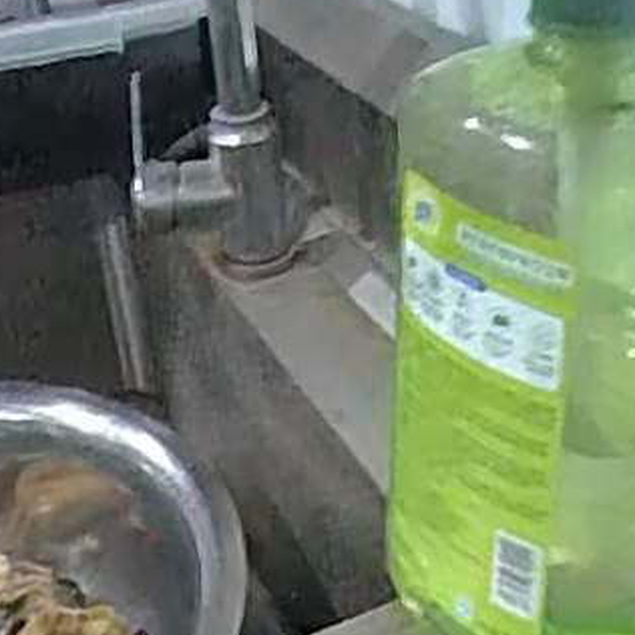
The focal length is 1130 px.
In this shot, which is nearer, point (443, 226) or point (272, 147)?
point (443, 226)

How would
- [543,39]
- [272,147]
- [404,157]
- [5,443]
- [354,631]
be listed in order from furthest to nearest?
1. [5,443]
2. [272,147]
3. [354,631]
4. [404,157]
5. [543,39]

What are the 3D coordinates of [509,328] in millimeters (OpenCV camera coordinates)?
(57, 3, 335)

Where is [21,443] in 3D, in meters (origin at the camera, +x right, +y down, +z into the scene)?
(-0.208, 0.088, 0.795)

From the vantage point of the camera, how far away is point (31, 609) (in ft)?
2.29

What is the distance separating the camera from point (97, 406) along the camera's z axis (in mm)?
757

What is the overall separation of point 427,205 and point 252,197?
12.44 inches

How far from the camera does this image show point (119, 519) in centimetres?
83.9

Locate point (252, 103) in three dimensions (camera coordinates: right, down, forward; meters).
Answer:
(-0.036, -0.117, 0.612)

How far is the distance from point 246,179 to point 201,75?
0.570 feet

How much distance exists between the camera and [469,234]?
0.33m

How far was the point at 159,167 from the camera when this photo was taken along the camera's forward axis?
0.64 metres

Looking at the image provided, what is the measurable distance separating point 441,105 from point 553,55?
0.123 ft

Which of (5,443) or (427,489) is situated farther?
(5,443)

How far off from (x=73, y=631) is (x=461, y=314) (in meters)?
0.43

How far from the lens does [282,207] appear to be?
2.174 ft

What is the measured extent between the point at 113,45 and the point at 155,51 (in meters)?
0.03

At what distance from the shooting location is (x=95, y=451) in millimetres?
757

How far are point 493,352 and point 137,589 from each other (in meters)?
0.53

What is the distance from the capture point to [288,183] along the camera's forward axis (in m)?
0.65

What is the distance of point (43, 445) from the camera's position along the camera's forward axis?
791 millimetres

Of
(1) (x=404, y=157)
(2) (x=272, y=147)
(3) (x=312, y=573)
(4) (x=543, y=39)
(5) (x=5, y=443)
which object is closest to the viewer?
(4) (x=543, y=39)

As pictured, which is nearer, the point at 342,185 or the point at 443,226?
the point at 443,226
